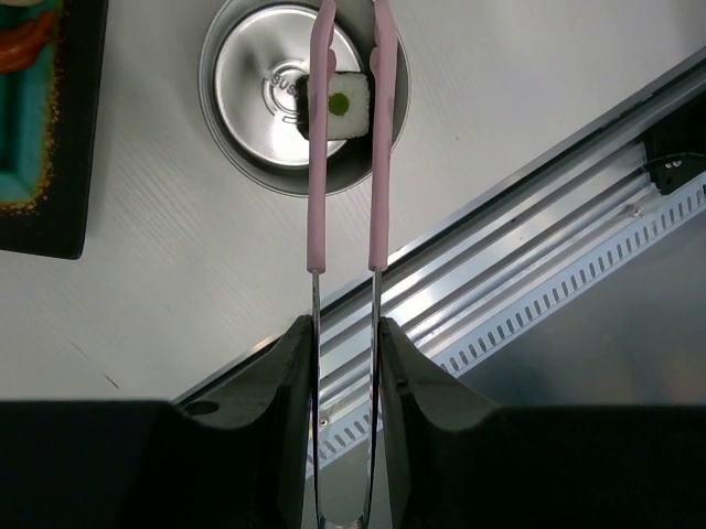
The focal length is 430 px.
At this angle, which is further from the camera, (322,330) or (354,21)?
(322,330)

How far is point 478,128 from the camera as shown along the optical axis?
1.095 feet

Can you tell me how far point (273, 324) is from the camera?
1.131 feet

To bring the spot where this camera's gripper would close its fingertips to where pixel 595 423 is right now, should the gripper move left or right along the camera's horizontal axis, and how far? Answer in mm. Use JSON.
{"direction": "right", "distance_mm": 20}

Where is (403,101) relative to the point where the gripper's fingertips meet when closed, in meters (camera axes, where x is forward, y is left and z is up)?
(0.101, -0.030, 0.117)

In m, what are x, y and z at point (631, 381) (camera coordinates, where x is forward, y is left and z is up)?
(0.509, -0.331, -0.136)

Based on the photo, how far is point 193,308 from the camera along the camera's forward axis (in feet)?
1.05

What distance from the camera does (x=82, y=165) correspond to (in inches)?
9.57

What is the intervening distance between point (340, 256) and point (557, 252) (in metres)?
0.21

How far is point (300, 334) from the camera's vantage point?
0.12 metres

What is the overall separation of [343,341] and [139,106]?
0.23 meters

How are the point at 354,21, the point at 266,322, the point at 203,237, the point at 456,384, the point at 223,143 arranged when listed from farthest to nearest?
the point at 266,322 → the point at 203,237 → the point at 354,21 → the point at 223,143 → the point at 456,384

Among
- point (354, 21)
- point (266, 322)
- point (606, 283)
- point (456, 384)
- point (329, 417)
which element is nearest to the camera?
point (456, 384)

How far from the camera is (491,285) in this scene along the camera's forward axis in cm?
39.5

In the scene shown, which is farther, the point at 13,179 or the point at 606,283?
the point at 606,283

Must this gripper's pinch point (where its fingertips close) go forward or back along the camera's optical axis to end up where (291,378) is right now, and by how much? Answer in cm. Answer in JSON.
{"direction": "back", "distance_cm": 6.1}

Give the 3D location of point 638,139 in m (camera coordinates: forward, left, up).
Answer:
(0.383, -0.255, 0.116)

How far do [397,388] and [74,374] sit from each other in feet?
1.04

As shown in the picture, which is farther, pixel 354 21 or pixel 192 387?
pixel 192 387

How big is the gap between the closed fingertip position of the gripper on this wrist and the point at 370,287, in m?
0.21

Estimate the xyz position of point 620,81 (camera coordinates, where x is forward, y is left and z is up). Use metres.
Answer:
(0.356, -0.223, 0.157)

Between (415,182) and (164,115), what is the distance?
0.18 meters

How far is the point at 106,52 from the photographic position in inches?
9.74

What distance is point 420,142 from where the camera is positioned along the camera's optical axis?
0.33 meters

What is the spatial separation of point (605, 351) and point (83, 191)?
0.51 m

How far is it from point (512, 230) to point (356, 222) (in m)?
0.15

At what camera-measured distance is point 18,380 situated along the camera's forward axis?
0.990 feet
